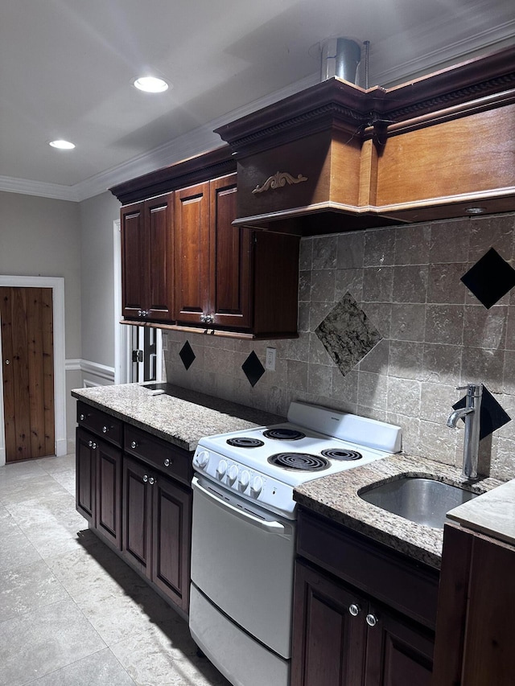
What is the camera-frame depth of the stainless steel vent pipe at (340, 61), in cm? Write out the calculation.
Edges: (341, 37), (341, 79)
Real span across the line of sight ≈ 16.5 cm
Apparent span = 79 − 37 = 42 px
Focal length ≈ 500 px
Distance = focal length × real span ÷ apparent span = 500 × 16.5 ÷ 42 = 196.4 cm
